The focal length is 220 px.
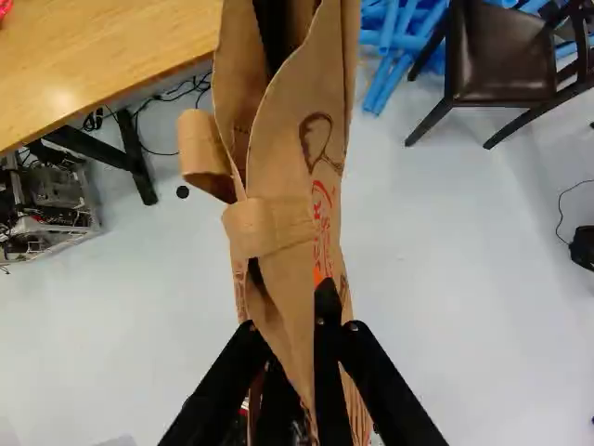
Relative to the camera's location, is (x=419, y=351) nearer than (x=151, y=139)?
Yes

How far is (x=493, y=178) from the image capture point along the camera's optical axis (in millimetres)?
1184

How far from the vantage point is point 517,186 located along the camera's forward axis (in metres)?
1.18

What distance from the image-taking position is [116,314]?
48.60 inches

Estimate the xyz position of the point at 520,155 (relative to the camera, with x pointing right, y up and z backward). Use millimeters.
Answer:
(1168, 418, -1185)

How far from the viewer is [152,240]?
4.132 feet

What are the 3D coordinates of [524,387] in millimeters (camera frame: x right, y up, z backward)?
(1135, -806, -1104)

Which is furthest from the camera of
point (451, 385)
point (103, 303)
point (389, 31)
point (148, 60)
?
point (103, 303)

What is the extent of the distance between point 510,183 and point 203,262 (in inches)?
68.14

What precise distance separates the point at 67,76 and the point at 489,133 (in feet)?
5.80

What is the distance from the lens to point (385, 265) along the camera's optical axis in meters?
1.19

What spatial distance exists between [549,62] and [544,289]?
1.06 metres

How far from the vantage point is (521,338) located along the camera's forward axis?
1124 millimetres

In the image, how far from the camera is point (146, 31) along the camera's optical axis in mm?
558

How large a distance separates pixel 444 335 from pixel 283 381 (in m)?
1.36

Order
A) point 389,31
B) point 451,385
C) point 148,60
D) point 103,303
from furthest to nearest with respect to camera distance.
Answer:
1. point 103,303
2. point 451,385
3. point 389,31
4. point 148,60

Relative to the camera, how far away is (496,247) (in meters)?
1.16

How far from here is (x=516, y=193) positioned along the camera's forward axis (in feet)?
3.85

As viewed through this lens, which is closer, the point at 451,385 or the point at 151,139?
the point at 451,385

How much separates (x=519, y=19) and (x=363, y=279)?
125.0 cm

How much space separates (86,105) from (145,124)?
914 millimetres

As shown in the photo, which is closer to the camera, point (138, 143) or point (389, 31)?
point (389, 31)

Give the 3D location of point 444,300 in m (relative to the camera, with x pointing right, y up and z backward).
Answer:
(0.724, -0.357, -1.158)
